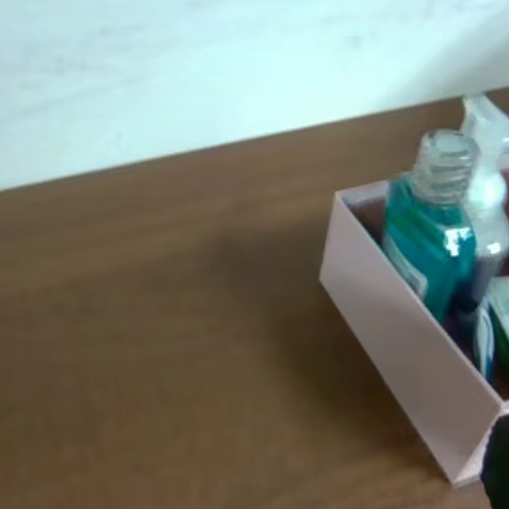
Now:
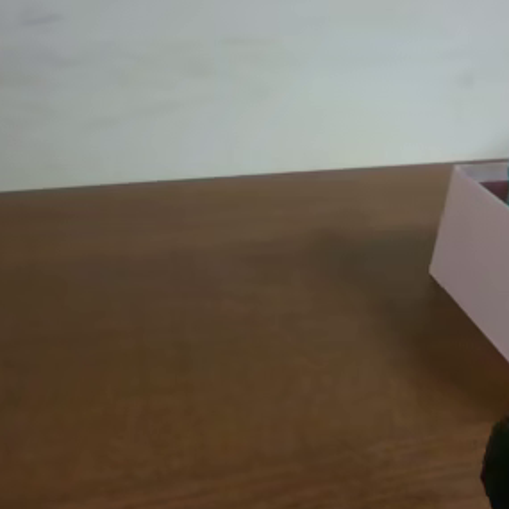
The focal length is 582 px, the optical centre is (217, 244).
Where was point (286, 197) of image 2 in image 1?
[178, 190]
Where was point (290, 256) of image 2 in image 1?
[185, 274]
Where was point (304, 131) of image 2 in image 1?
[191, 111]
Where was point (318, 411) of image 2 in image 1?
[219, 470]
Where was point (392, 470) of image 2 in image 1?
out of view
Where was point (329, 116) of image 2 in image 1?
[215, 93]
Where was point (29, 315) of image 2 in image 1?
out of view
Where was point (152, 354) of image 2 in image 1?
[59, 424]
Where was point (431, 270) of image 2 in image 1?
[320, 279]
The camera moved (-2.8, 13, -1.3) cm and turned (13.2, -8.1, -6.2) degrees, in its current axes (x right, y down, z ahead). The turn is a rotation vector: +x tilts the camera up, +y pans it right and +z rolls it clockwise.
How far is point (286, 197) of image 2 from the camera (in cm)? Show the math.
In image 1: (178, 190)
Lens distortion: small
Without the rotation = (178, 190) rotated by (-13.2, 8.1, 6.2) degrees = (259, 325)
Disparity in y = 325 − 197 = 128 px
Pixels from centre = 325 − 244 = 81 px
Depth = (focal length × move down − pixels from centre × move ahead) / disparity = (582 × 13 − 81 × (-1.3)) / 128 = (7566 − (-105.3)) / 128 = 7671.3 / 128 = 59.9 cm
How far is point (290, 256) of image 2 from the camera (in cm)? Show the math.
In image 1: (185, 274)
Lens distortion: small
Without the rotation = (185, 274) rotated by (-13.2, 8.1, 6.2) degrees = (257, 413)
Disparity in y = 413 − 256 = 157 px
Pixels from centre = 413 − 244 = 169 px
Depth = (focal length × move down − pixels from centre × move ahead) / disparity = (582 × 13 − 169 × (-1.3)) / 157 = (7566 − (-219.7)) / 157 = 7785.7 / 157 = 49.6 cm
